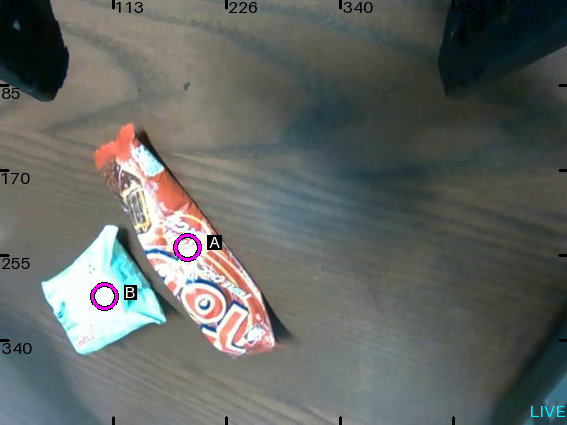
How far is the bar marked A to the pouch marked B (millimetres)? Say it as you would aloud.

Ninety-two millimetres.

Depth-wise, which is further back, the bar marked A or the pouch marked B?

The pouch.

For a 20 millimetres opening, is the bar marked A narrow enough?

No.

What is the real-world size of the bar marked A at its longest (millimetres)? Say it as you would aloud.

One hundred sixty-two millimetres.

